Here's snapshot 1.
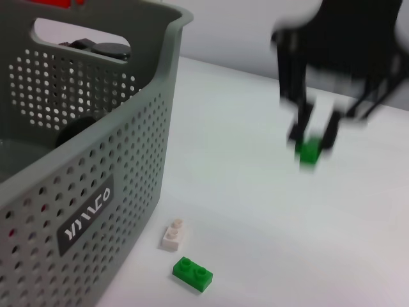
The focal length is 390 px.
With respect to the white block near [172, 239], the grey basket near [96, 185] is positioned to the left in the frame.
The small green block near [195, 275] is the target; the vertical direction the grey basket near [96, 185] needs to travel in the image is down.
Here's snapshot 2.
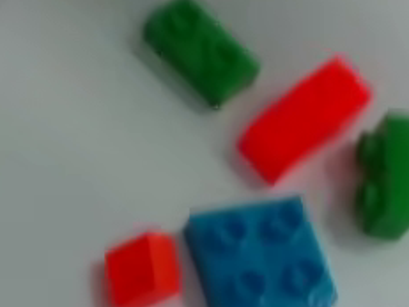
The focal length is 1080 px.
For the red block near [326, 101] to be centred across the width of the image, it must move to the left.
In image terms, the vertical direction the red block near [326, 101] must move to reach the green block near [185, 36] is up.
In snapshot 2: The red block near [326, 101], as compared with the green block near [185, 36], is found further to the right in the image.
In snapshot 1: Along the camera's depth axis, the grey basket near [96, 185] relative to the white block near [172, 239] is closer.
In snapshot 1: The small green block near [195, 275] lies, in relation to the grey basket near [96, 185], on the right side of it in the image.
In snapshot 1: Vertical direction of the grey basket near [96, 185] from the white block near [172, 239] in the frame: up
